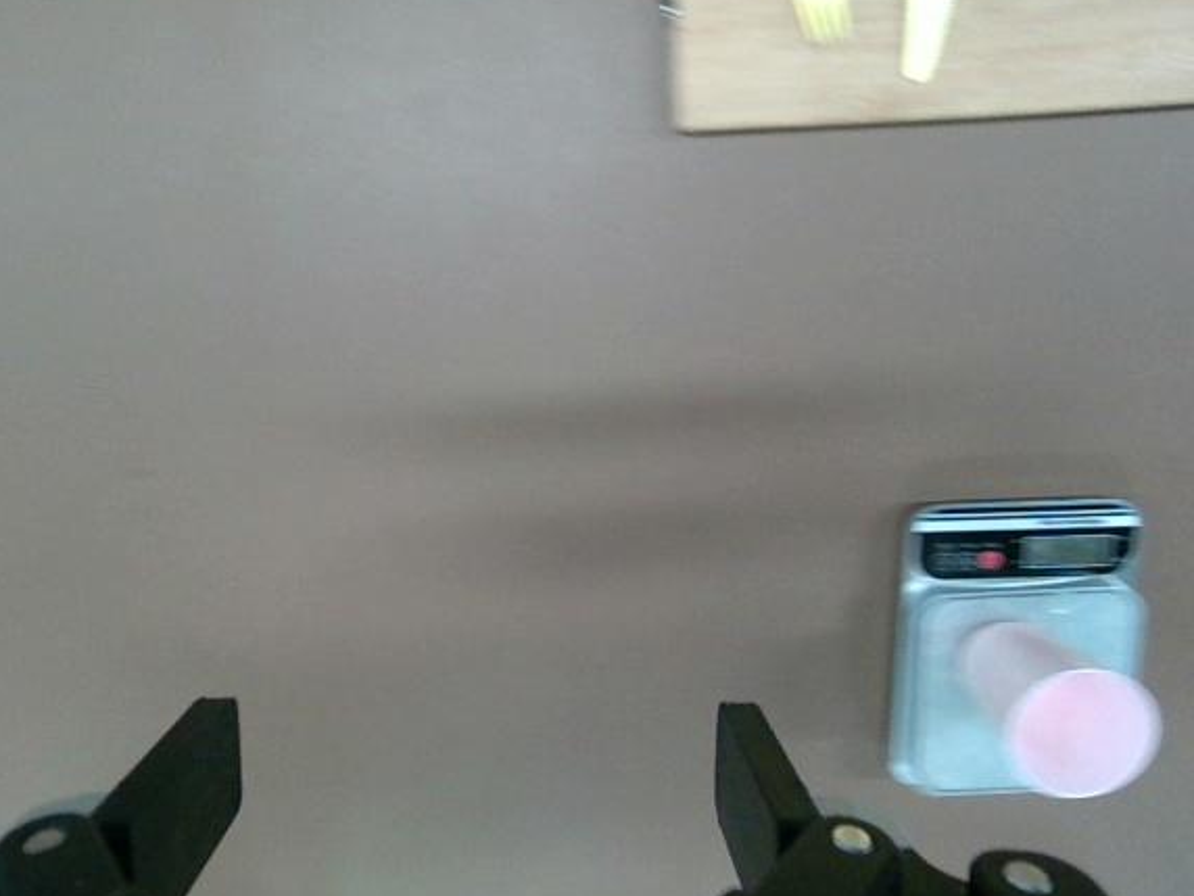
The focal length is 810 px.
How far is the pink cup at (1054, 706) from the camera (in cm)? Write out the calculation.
Actual span ≈ 7.0 cm
Opposite edges: (1021, 771), (1081, 657)
Apparent span = √((1081 - 1021)² + (771 - 657)²) = 129 px
Distance from the camera = focal length · actual span / apparent span = 810 · 7.0 / 129 = 44.0 cm
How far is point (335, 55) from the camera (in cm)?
46.8
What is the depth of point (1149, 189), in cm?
47.8
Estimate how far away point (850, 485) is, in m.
0.52
